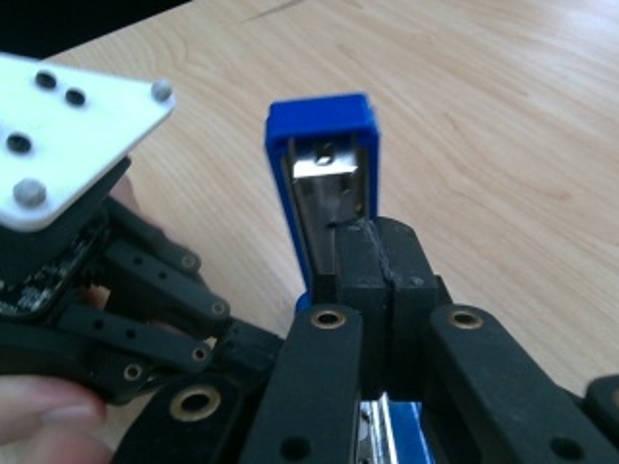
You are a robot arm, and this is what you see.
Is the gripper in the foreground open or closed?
Closed, or nearly so
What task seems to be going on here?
Handling a stapler with a gripper
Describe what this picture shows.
Black gripper fingers are in front of an opened blue stapler on a light wooden table, with another black device with a white plate and part of a hand at the left.
Relative to the camera, is pixel <376, 74> nearer than the spot at <322, 124>? True or false?
False.
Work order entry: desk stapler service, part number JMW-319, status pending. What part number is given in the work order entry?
The part number is JMW-319.
